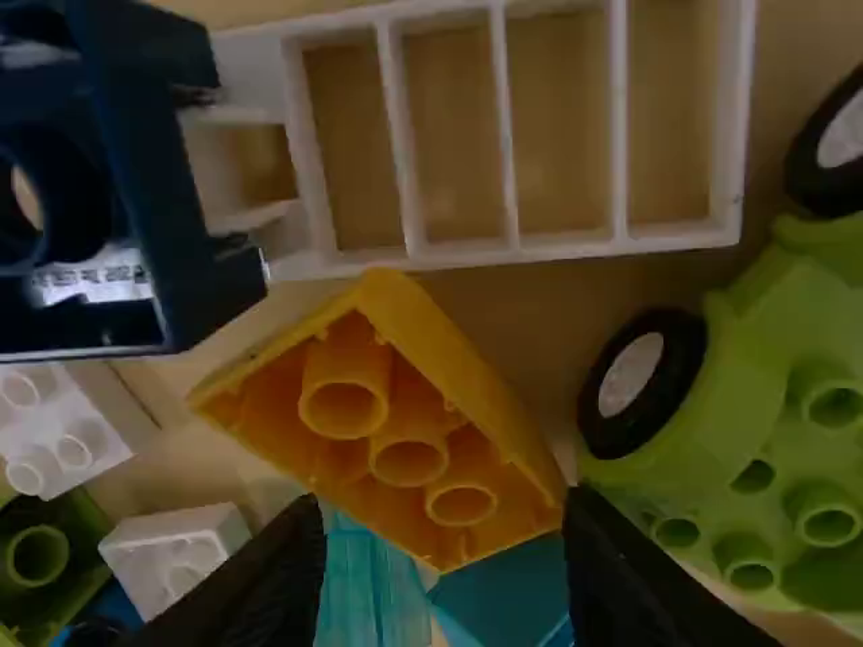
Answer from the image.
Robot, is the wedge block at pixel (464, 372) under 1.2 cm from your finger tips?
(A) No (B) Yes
A
